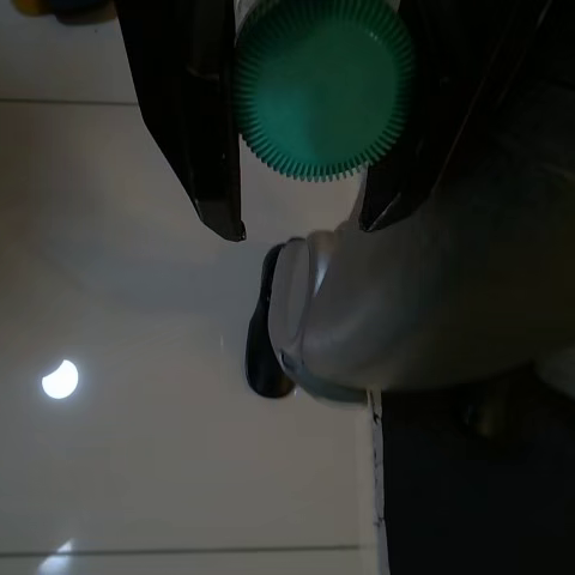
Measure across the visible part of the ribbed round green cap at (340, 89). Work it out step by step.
Real size ≈ 2.6 cm
Edges: (234, 89), (409, 89)
Size in pixels = 409 − 234 = 175 px
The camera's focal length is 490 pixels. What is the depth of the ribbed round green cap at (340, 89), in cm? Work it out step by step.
Depth = focal length × real size ÷ size in pixels = 490 × 2.6 ÷ 175 = 7.3 cm
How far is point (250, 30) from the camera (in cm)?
7.1
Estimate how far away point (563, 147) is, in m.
0.07
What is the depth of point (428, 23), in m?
0.07
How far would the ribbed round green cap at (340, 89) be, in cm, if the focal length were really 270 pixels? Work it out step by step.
Depth = focal length × real size ÷ size in pixels = 270 × 2.6 ÷ 175 = 4.0 cm
